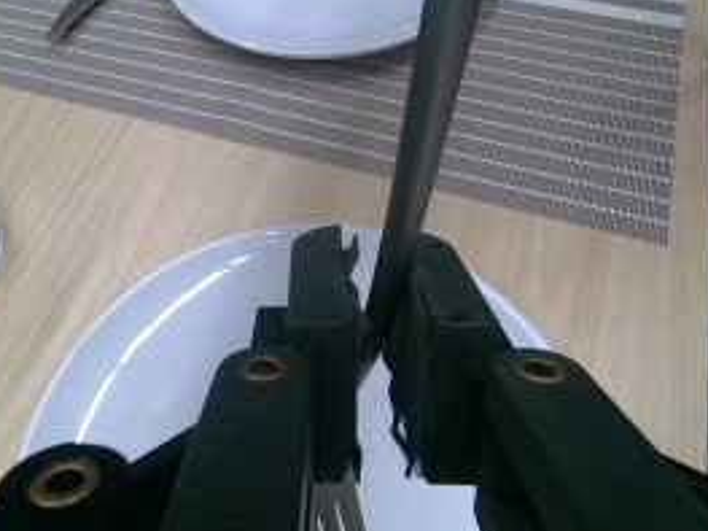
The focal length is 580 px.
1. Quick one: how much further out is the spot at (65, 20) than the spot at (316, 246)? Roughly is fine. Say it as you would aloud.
Twenty-three centimetres.
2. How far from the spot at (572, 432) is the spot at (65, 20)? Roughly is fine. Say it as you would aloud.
Thirty-eight centimetres.
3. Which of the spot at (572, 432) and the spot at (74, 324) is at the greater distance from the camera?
The spot at (74, 324).
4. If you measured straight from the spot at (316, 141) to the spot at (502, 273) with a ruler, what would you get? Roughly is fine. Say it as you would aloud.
Twelve centimetres.
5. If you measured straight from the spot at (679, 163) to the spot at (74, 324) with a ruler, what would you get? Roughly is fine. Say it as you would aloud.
Thirty centimetres.
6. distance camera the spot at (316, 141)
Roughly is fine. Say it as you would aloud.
Thirty centimetres.
